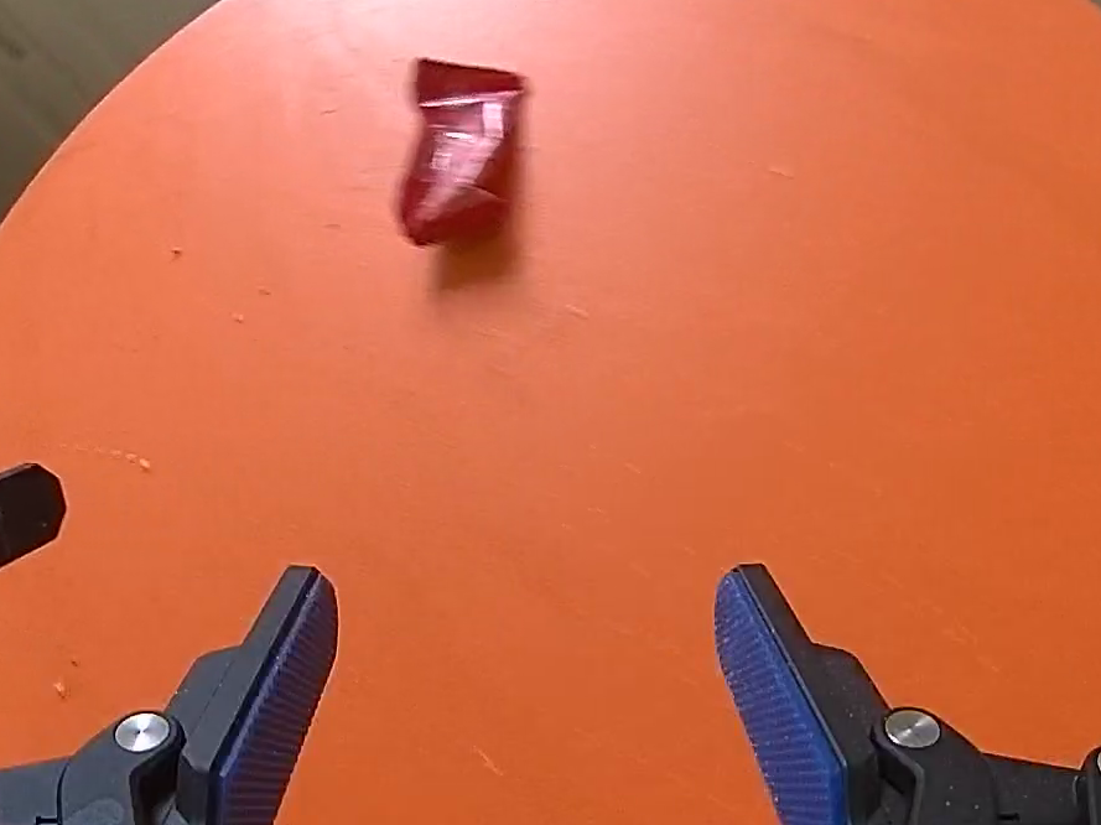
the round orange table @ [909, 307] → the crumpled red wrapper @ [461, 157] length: 13.5 centimetres
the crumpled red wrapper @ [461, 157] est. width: 3.2 centimetres
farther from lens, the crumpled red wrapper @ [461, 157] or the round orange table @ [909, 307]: The crumpled red wrapper
